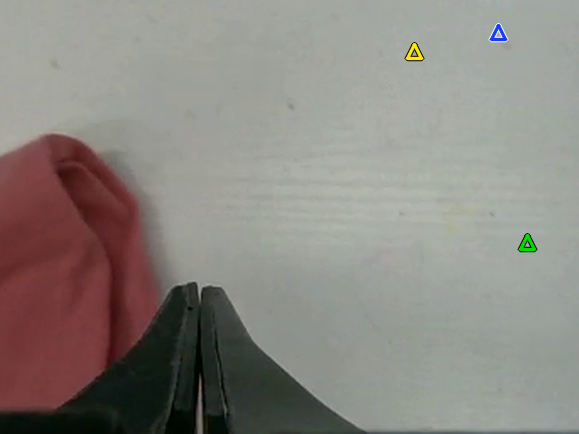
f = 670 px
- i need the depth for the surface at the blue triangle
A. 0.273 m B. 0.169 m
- A
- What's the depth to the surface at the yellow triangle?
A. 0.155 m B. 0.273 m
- B
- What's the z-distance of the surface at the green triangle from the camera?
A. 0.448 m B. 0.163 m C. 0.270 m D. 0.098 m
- C
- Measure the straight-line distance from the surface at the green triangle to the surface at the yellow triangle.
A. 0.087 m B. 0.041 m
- A
